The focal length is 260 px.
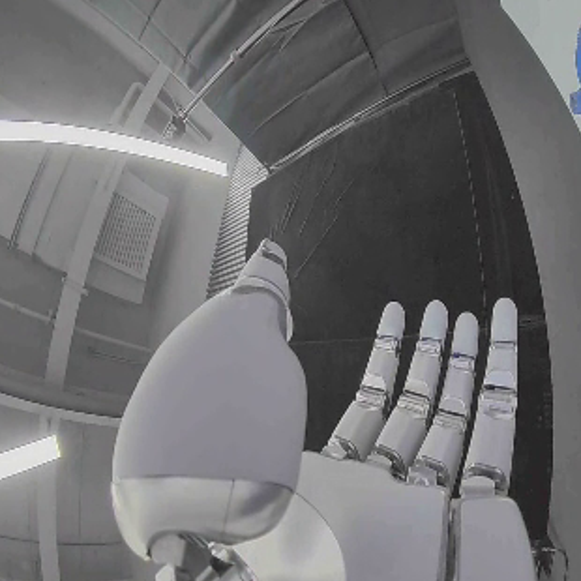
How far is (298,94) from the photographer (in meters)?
1.14

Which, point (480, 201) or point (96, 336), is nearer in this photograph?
point (480, 201)

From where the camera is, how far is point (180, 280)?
5.896ft

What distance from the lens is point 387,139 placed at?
966 millimetres

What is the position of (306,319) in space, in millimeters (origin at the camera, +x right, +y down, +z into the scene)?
(64, 93, 1029)

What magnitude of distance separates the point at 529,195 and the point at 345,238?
0.71 metres

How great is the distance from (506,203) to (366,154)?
58.7 cm

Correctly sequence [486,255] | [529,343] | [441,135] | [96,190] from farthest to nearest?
[96,190] → [441,135] → [486,255] → [529,343]

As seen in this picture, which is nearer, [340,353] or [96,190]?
[340,353]

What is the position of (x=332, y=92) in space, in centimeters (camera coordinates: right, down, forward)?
(19.5, -79.0, 112.1)

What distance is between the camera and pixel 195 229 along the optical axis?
6.089 ft

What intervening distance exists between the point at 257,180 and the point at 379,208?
2.714 ft

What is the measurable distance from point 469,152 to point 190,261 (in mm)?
1781

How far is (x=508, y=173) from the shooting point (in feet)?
2.10

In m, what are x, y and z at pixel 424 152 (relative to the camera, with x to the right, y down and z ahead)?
(0.509, -0.437, 0.852)

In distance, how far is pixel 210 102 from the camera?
117.8 cm

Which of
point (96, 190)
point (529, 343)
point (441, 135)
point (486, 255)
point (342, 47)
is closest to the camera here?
point (529, 343)

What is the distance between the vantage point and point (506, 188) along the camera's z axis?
644 mm

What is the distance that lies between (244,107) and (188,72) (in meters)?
0.33

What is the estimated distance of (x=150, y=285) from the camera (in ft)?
5.66

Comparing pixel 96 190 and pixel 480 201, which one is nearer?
pixel 480 201

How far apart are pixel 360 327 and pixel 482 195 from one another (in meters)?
0.58

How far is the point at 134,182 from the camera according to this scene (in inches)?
61.29
